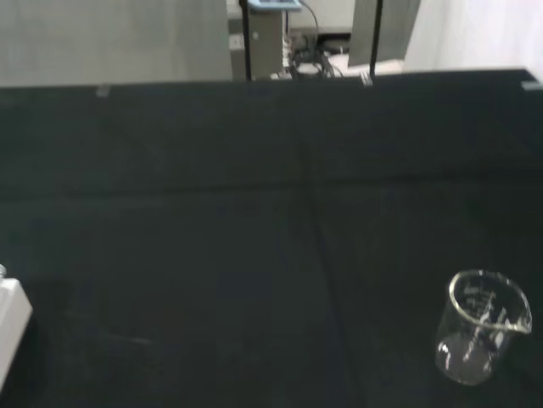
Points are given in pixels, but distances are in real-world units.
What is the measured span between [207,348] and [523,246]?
1.355 ft

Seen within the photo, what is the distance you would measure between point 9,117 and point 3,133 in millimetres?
49

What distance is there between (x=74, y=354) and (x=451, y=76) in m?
0.83

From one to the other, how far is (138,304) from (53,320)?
91 millimetres

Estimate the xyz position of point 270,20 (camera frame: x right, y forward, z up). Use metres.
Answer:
(-0.019, 2.710, 0.957)

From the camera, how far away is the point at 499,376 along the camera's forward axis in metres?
0.52

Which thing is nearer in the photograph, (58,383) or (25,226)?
(58,383)

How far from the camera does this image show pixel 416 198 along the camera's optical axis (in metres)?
0.73

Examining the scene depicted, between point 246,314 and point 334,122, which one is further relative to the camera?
point 334,122

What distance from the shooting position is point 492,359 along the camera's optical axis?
497 millimetres

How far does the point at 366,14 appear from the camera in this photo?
2.57m

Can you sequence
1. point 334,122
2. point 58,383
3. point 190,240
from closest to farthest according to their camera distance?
point 58,383 < point 190,240 < point 334,122

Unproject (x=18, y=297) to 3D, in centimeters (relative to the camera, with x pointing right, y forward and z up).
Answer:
(-27.5, 56.4, -9.9)

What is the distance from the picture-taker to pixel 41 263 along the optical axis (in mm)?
641

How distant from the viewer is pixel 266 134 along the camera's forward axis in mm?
860

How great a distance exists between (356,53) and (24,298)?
2.46 meters

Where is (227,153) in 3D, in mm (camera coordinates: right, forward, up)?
(-73, 820, 81)

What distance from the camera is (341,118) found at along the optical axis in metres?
0.90

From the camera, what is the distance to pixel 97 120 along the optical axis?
89.4cm

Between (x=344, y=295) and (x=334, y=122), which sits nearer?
(x=344, y=295)

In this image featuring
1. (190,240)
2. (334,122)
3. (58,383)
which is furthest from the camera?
(334,122)

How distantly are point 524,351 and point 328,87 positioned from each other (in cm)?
59.8

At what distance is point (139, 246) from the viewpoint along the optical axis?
66.3 cm
